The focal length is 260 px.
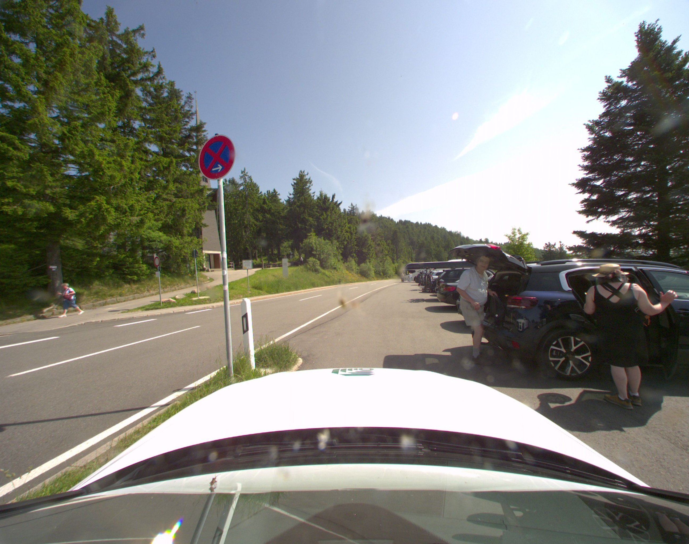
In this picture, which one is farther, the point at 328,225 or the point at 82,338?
the point at 328,225

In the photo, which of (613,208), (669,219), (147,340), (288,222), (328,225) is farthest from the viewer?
(288,222)

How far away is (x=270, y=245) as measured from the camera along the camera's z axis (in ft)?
198

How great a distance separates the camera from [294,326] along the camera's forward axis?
7.45 metres

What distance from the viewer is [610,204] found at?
36.3 ft

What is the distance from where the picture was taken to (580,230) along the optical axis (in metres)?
12.6

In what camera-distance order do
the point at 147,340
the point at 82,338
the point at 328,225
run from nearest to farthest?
the point at 147,340, the point at 82,338, the point at 328,225

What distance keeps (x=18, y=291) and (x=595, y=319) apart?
21.8m

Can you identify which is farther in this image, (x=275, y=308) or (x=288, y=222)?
(x=288, y=222)

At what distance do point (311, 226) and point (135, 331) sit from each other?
4943 cm

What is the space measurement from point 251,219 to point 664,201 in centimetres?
5706

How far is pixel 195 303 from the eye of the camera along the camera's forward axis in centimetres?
1609

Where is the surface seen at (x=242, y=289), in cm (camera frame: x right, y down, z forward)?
(-923, 159, 2216)

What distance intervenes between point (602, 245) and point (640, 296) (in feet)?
36.9

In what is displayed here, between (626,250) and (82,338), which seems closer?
(82,338)

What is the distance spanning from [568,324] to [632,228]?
35.1 ft

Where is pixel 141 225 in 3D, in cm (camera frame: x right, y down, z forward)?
(-1247, -265, 1546)

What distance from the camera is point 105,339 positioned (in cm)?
679

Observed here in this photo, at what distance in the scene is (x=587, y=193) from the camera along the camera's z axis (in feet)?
42.3

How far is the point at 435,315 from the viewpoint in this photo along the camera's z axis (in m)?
8.56

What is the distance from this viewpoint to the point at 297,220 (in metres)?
58.9

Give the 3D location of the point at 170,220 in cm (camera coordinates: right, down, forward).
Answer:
(-1496, -415, 2161)

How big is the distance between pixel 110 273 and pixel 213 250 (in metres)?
24.7
